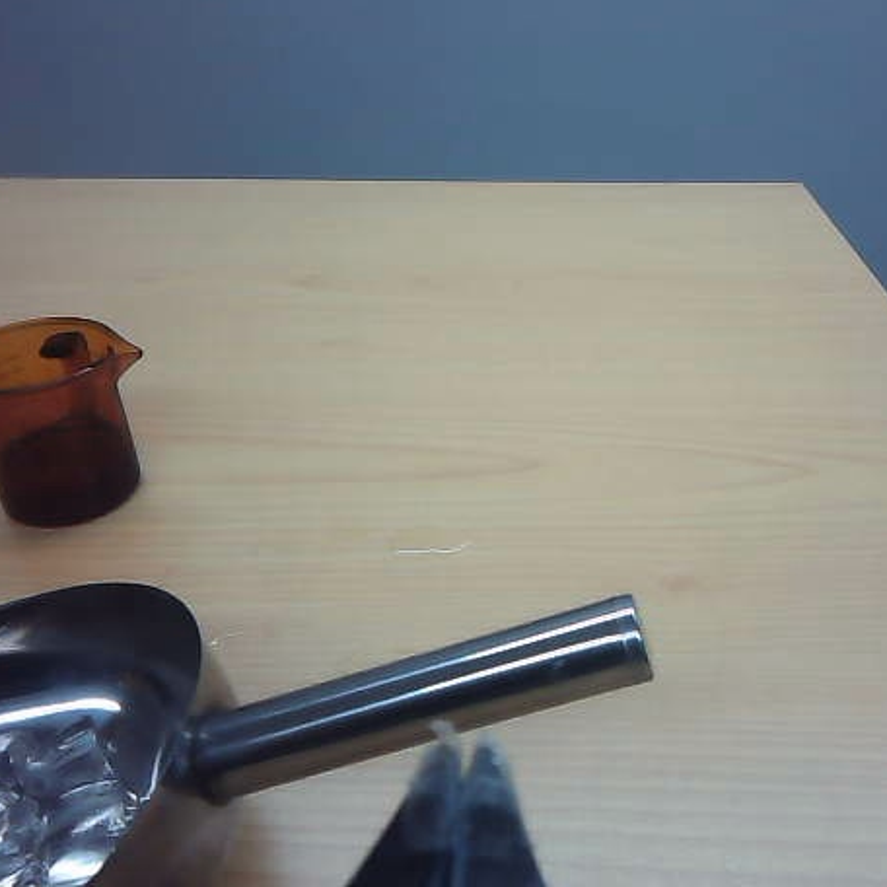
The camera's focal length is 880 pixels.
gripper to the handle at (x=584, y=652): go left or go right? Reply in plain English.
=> Right!
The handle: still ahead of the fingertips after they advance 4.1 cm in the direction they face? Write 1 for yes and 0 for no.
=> 1
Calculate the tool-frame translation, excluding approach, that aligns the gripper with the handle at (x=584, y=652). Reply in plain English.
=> The gripper should go 1.5 cm right and 5.4 cm down.
